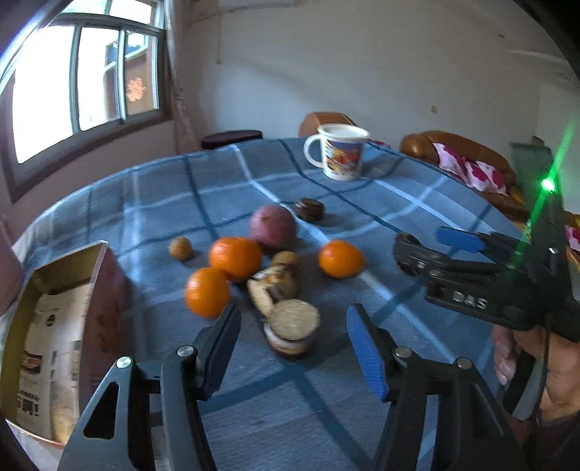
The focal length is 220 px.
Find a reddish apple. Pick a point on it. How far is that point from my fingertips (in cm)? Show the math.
Where the fingertips would meet: pixel (291, 307), depth ≈ 13.1 cm
Reddish apple: pixel (273, 228), depth ≈ 20.2 cm
Ahead = object depth − fingertip depth = 20.2 − 13.1 = 7.1 cm
Right of the fingertips ≈ -1.7 cm
Down from the fingertips ≈ -5.4 cm
Straight-line distance = √(ahead² + right² + down²) = √(7.1² + (-1.7)² + (-5.4)²) = 9.1 cm
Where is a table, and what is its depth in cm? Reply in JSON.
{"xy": [152, 188], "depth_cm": 32.1}
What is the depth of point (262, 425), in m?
0.10
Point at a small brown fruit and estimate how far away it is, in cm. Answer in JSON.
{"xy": [180, 248], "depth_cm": 21.3}
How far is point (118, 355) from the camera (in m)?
0.12
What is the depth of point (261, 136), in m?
1.92
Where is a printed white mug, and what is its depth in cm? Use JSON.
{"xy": [339, 152], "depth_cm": 37.2}
